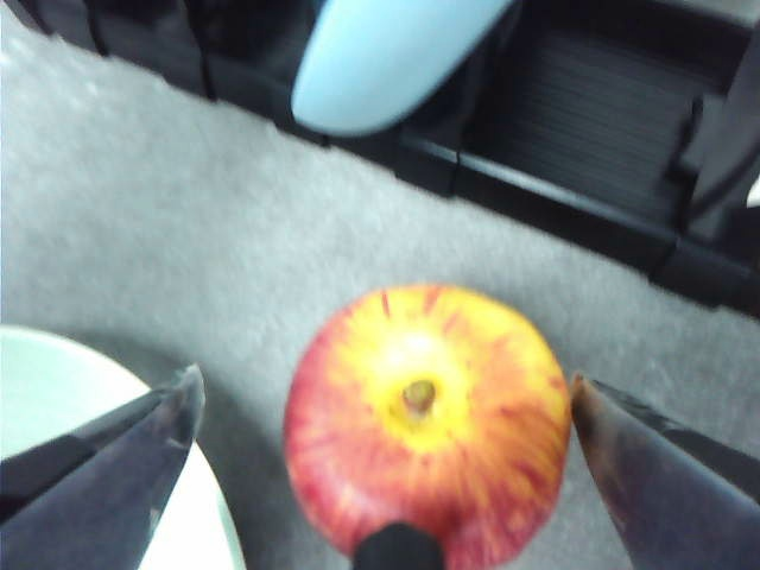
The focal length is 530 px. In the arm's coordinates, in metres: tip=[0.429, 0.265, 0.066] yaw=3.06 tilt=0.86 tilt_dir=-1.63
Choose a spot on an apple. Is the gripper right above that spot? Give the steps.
Apple: pixel (428, 420)
Going straight down, the gripper lands at: (389, 386)
Gap right in the image ≈ 0.009 m
Gap up in the image ≈ -0.012 m
Image right, in the arm's axes = (cos(yaw), sin(yaw)) = (cos(3.06), sin(3.06)) = (-0.997, 0.082)
Image up, in the arm's axes = (-sin(yaw), cos(yaw)) = (-0.082, -0.997)
Move = gap right × image right + gap up × image up = 0.009 × (-0.997, 0.082) + (-0.012) × (-0.082, -0.997) = (-0.008, 0.013) m
New position = tip + move = (0.429, 0.265) + (-0.008, 0.013) = (0.421, 0.278) m
Length of the move = √((-0.008)² + 0.013²) = 0.015 m
Lined up (within 0.02 m)? 0.015 < 0.02, so yes
